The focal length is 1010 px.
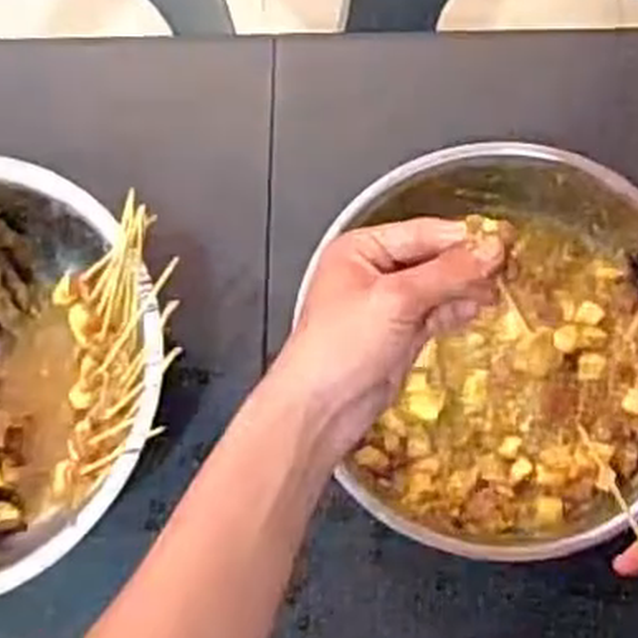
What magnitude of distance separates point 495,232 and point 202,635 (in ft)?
0.70

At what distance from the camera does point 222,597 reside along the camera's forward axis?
42.9cm

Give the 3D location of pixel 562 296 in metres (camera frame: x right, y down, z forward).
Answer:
(0.185, -0.017, 0.742)

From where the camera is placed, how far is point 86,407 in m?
0.75

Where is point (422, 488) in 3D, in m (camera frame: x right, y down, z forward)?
(0.074, 0.119, 0.713)

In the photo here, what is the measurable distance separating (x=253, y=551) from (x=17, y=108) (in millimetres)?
602

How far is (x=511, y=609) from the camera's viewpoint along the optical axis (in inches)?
31.12

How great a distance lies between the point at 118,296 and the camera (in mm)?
713

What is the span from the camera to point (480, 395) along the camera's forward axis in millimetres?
729

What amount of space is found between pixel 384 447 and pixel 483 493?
0.08 m

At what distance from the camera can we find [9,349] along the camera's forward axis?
806 millimetres

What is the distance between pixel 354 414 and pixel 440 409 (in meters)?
0.28

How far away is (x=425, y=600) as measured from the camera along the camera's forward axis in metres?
0.78

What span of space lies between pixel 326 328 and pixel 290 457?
0.189 ft

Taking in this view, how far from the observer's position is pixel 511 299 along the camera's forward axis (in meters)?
0.74

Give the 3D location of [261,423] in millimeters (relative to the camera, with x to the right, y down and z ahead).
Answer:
(-23, 45, 444)

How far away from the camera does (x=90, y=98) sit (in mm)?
928

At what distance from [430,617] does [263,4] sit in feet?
4.11
